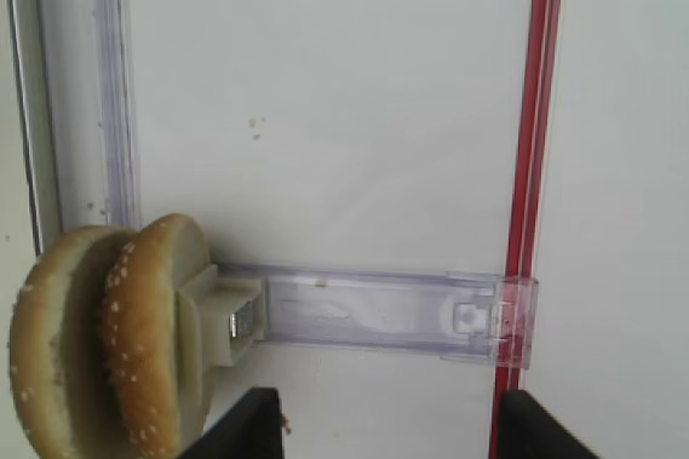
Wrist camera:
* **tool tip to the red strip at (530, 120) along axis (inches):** 5.2
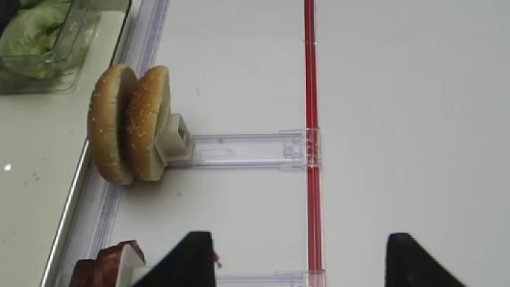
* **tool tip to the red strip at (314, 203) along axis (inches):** 9.1
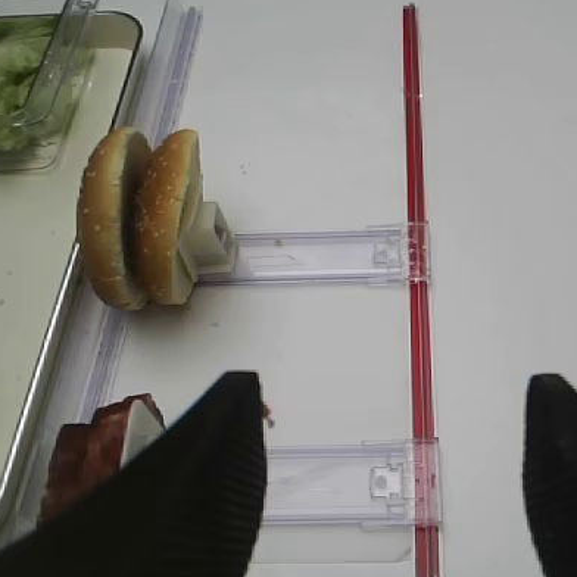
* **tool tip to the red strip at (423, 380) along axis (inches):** 8.3
